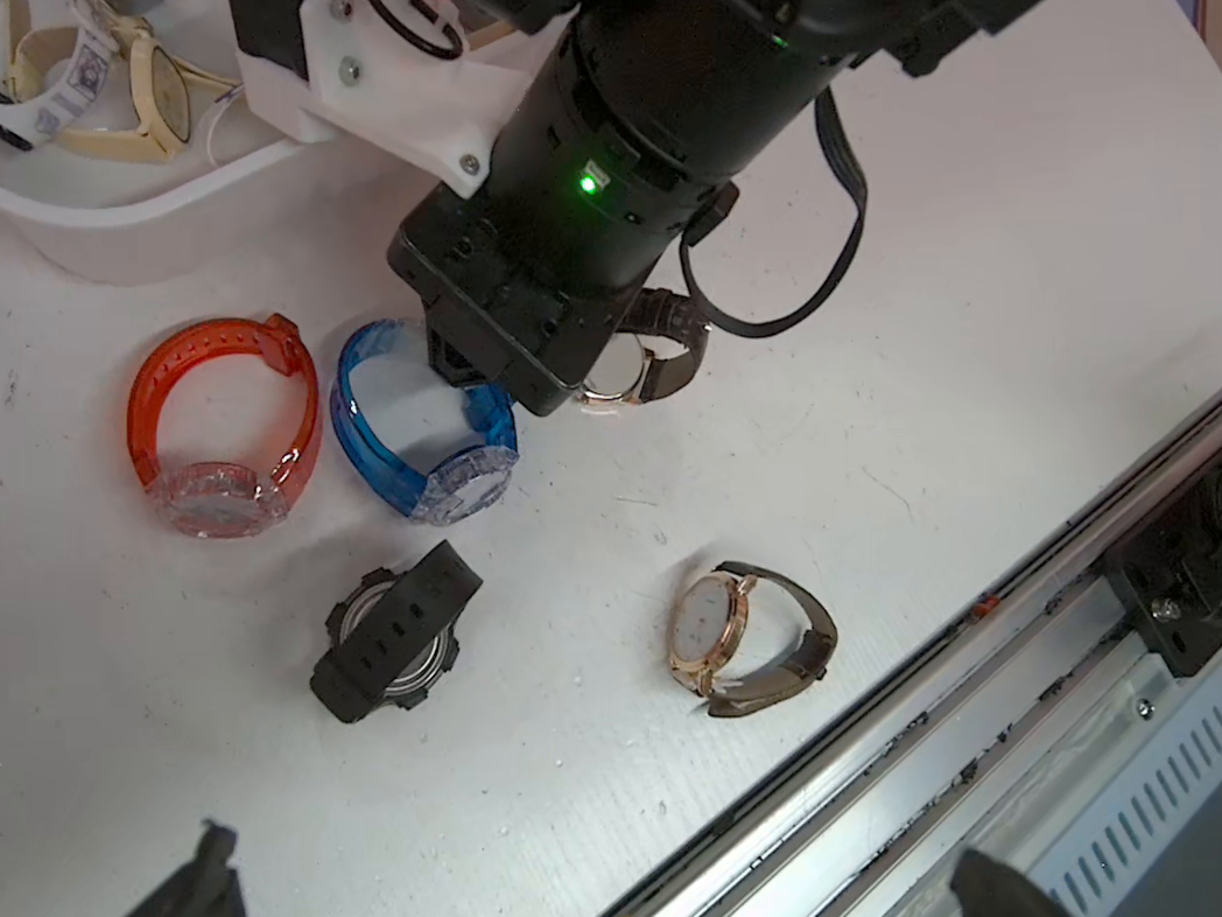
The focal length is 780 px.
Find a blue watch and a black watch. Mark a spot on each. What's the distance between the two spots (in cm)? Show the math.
Blue watch: pixel (421, 433), depth ≈ 31.6 cm
Black watch: pixel (391, 634), depth ≈ 23.8 cm
Offset across the image ≈ 6.1 cm
Depth offset = 31.6 - 23.8 = 7.8 cm
Distance = √(offset across the image² + depth offset²) = √(6.1² + 7.8²) = 9.9 cm
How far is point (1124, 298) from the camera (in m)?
0.465
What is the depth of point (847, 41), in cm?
15.3
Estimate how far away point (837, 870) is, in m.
0.322
